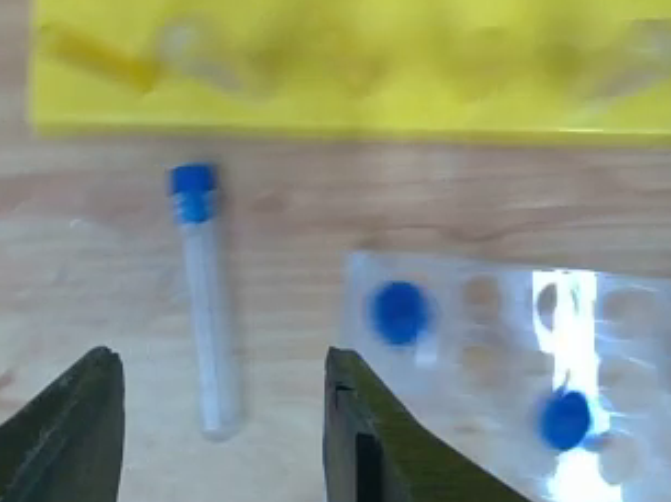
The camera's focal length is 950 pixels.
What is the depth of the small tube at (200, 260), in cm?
29.4
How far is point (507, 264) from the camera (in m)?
0.276
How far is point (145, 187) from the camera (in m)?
0.294
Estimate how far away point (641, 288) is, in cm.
27.0
